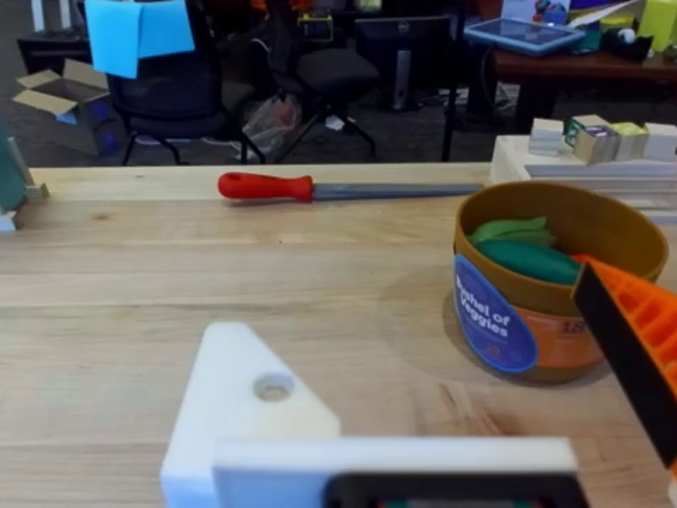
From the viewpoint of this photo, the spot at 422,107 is three hundred thirty-one centimetres away.
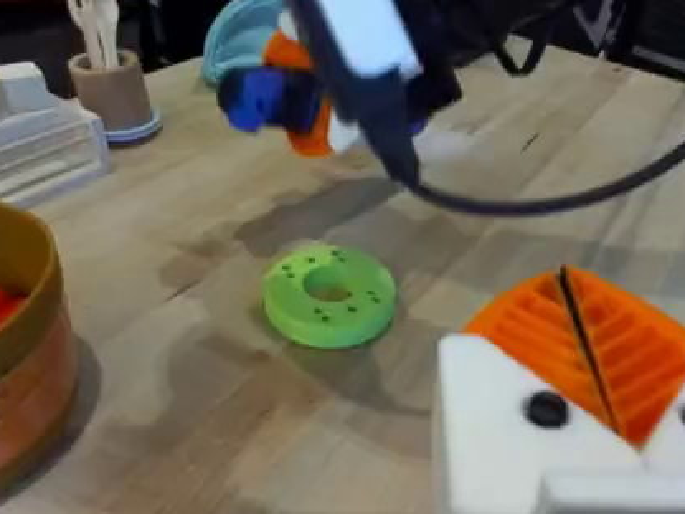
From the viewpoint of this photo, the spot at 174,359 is thirty-eight centimetres away.
